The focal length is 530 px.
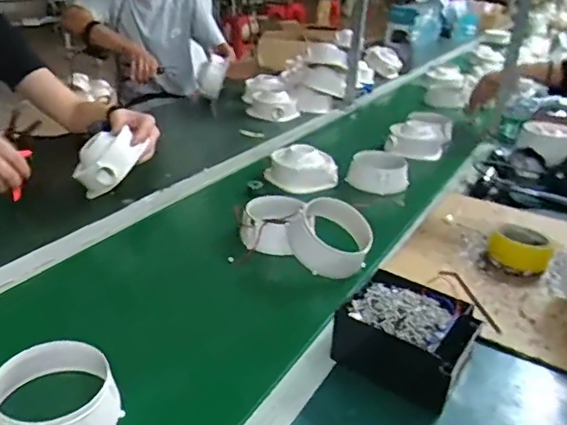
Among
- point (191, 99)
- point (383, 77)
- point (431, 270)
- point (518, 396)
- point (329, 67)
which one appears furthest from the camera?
point (383, 77)

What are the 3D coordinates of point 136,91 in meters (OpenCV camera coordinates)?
(-0.544, -0.448, 1.934)

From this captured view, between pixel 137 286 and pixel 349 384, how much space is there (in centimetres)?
53.9

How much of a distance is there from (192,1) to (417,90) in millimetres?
935

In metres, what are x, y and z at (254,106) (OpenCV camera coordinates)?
(-0.086, -0.311, 1.556)

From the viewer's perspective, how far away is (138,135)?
963mm

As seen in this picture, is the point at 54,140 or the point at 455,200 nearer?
the point at 455,200

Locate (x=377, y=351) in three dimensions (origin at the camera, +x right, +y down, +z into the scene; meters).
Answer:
(0.104, 0.155, 0.599)

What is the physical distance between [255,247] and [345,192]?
0.334 m

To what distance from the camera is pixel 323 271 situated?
792 millimetres

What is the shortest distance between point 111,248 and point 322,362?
21.29 inches

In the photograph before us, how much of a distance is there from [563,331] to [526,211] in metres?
0.375

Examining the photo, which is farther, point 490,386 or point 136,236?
point 136,236

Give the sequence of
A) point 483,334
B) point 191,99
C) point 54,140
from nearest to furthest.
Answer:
1. point 483,334
2. point 54,140
3. point 191,99

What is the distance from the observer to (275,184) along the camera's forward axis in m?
1.132

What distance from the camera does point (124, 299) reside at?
100.1 cm

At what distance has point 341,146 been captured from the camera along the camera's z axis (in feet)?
5.172

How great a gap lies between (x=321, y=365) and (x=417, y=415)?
11.4 centimetres

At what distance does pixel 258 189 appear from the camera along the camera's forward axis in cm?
107.9

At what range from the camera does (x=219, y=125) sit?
64.20 inches

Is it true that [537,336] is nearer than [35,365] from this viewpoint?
No

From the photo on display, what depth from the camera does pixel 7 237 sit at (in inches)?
39.03

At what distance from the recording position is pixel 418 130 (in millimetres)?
1347
